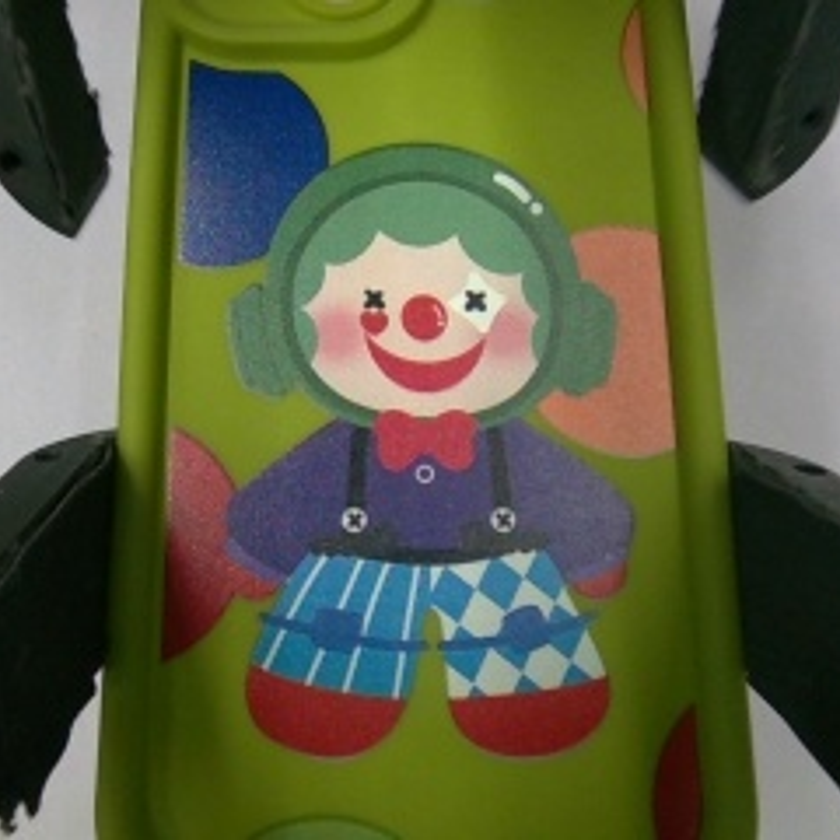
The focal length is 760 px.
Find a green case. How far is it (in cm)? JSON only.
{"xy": [425, 659], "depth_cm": 8.0}
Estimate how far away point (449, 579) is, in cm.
8.1
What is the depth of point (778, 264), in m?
0.178
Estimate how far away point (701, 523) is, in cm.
8.1
